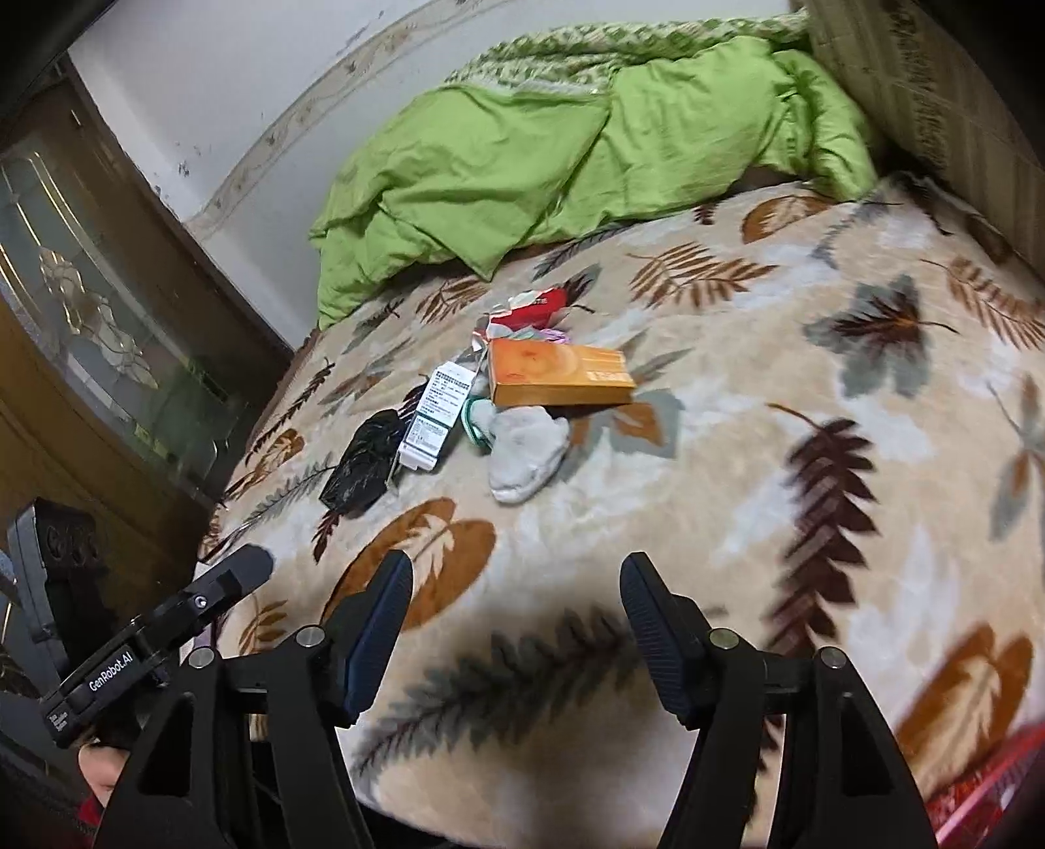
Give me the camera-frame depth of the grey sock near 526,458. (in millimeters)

256 mm

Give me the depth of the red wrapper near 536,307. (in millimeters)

337 mm

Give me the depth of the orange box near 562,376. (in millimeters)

264 mm

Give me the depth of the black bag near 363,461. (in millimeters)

341 mm

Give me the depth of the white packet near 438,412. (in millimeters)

321 mm

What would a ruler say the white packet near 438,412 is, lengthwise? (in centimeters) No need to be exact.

10 cm

